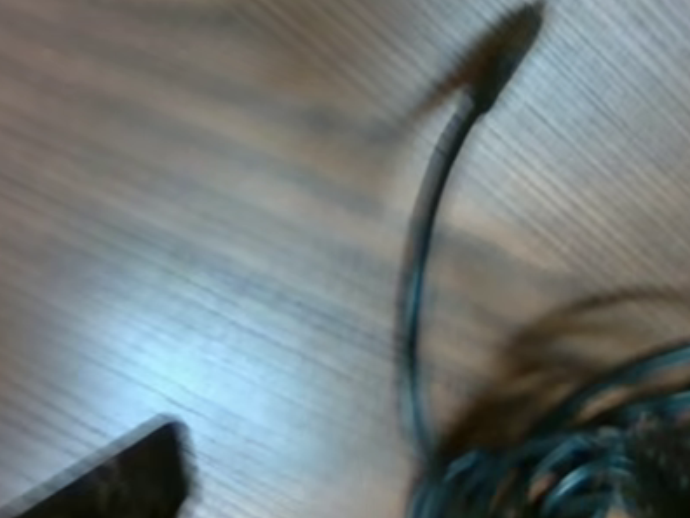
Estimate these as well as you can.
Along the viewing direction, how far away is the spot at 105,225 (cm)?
roughly 16.5 centimeters
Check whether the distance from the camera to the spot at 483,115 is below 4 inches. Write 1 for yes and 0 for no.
0
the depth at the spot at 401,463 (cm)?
roughly 18.4 centimeters
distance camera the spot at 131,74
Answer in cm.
roughly 15.3 centimeters
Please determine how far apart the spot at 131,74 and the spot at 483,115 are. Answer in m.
roughly 0.093 meters
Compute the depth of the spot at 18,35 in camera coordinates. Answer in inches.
roughly 6.0 inches
